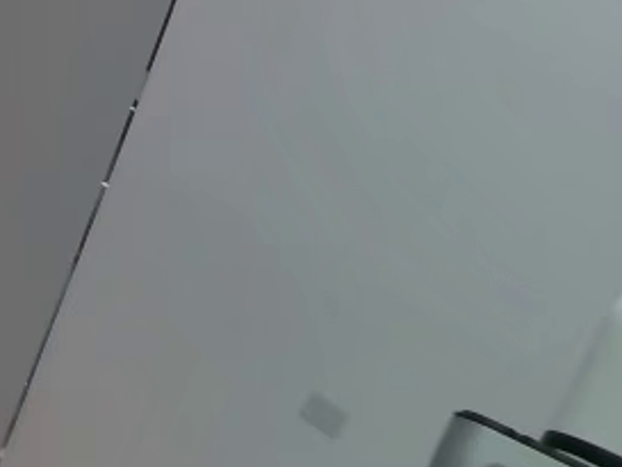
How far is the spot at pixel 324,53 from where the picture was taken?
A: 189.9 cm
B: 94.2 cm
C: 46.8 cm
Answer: B: 94.2 cm
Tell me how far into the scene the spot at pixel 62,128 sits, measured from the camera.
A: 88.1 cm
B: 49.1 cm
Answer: A: 88.1 cm
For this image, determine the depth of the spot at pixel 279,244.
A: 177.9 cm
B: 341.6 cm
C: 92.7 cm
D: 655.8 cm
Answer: C: 92.7 cm
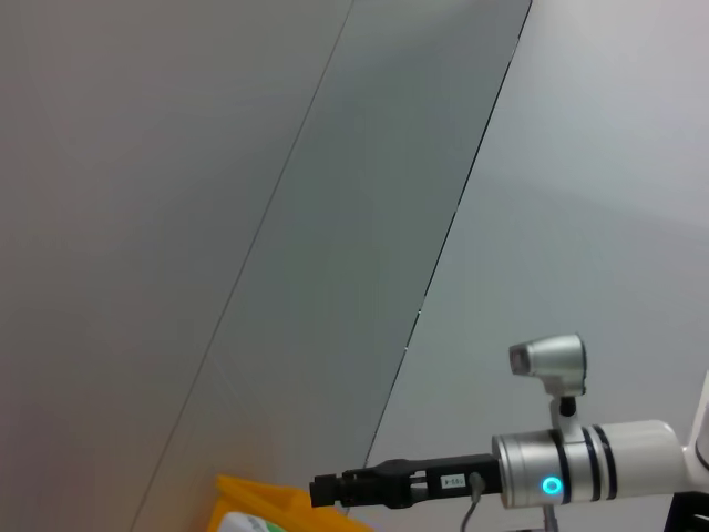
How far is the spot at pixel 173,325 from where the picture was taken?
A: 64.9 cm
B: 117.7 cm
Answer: A: 64.9 cm
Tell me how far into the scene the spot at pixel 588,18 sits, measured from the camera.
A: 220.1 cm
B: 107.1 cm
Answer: B: 107.1 cm
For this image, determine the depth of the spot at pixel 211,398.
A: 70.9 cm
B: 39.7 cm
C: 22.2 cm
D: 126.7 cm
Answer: A: 70.9 cm
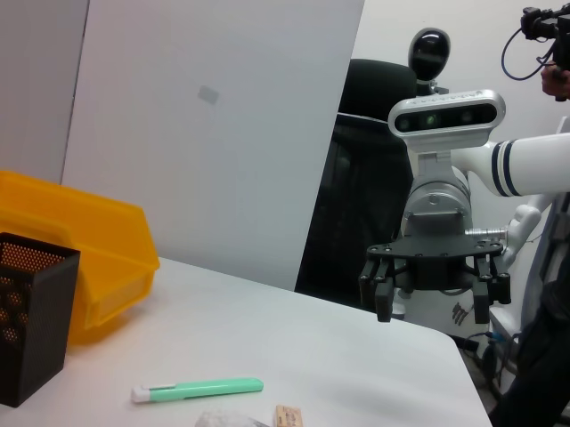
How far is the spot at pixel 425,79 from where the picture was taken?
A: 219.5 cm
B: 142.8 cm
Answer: A: 219.5 cm
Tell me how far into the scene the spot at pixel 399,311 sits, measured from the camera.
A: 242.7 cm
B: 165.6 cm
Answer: A: 242.7 cm
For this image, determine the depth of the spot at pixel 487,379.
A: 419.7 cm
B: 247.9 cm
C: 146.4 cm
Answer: B: 247.9 cm
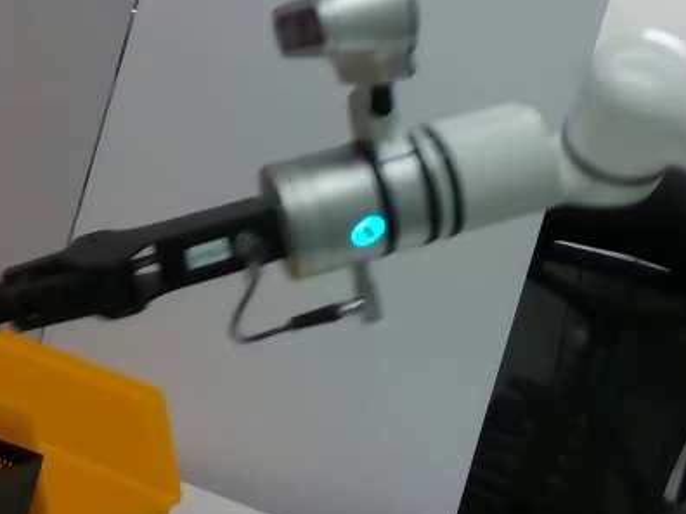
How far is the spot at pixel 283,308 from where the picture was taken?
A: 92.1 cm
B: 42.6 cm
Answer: A: 92.1 cm
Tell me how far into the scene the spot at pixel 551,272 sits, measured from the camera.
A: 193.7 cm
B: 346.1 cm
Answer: A: 193.7 cm
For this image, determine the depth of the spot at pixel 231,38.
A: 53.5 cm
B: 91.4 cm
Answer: B: 91.4 cm
